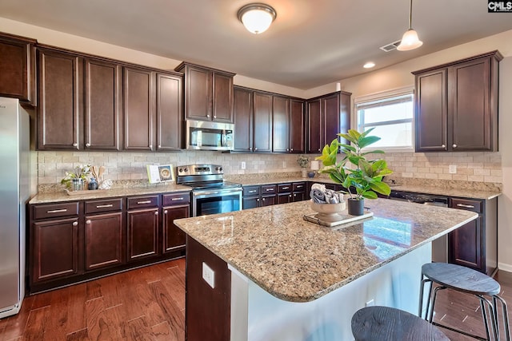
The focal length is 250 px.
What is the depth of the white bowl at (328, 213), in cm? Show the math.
Edge pixels: (311, 206), (345, 206)
Physical size ≈ 20.5 cm
Size in pixels = 345 - 311 = 34 px
Depth = focal length * physical size / size in pixels = 250 * 20.5 / 34 = 150.7 cm
